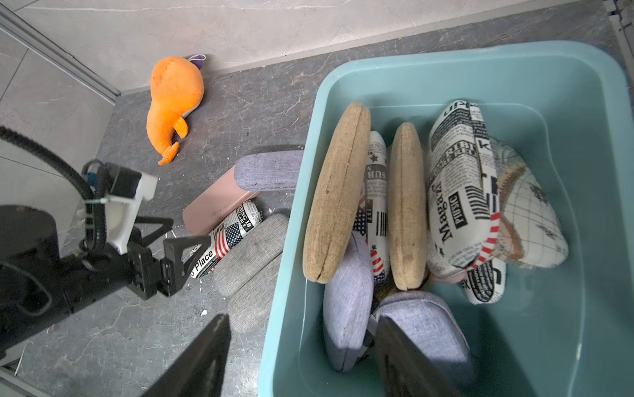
The TCP must translate sideways to align with the pink case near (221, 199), by 6.3 inches to the left.
Getting the TCP in line with the teal tub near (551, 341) takes 7.5 inches to the right and 3.2 inches down.
Counting only the direction the gripper points, the teal tub is ahead of the jaw tips by 1.9 inches.
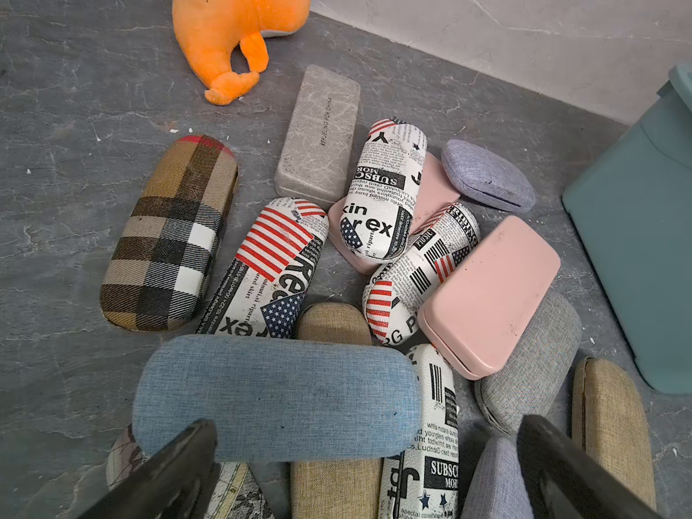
The TCP must translate sideways to align with the teal storage box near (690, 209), by 12.2 inches to the right.
Counting only the direction the gripper points, the teal storage box is ahead of the jaw tips by 9.0 inches.
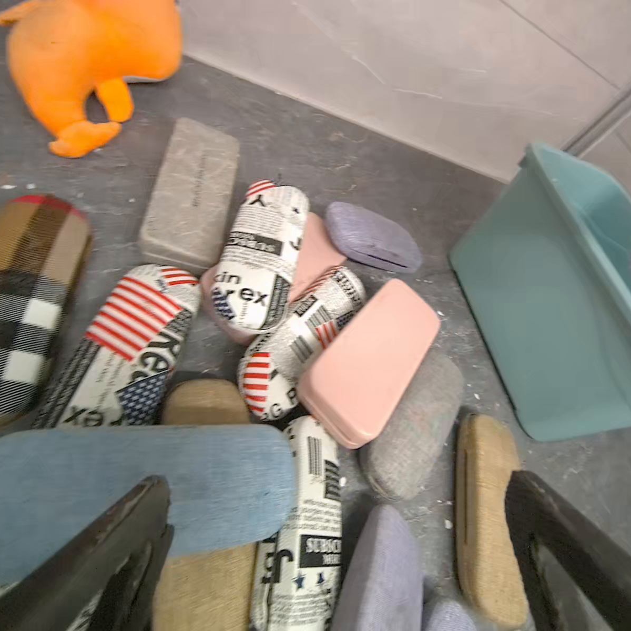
The TCP must translate sideways to align with the teal storage box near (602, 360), by 9.9 inches to the right.
Counting only the direction the gripper points, the teal storage box is ahead of the jaw tips by 8.5 inches.
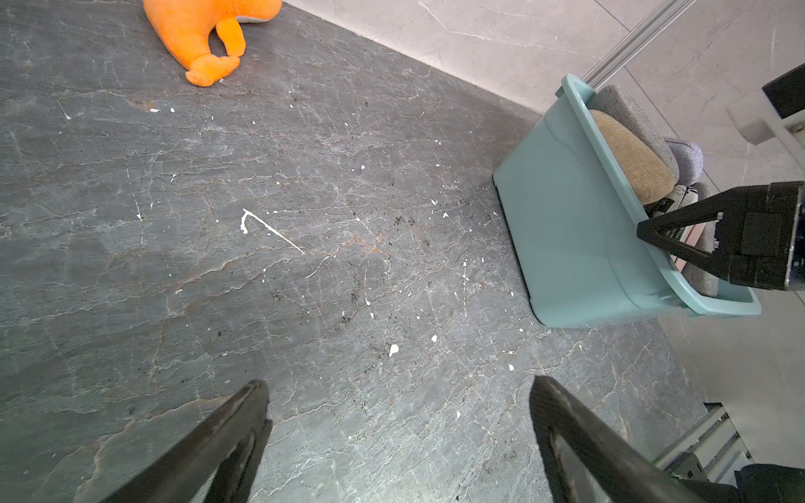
The TCP must translate sideways to align with the orange toy, by 8.9 inches to the left.
Counting only the direction the gripper points, the orange toy is ahead of the jaw tips by 11.6 inches.
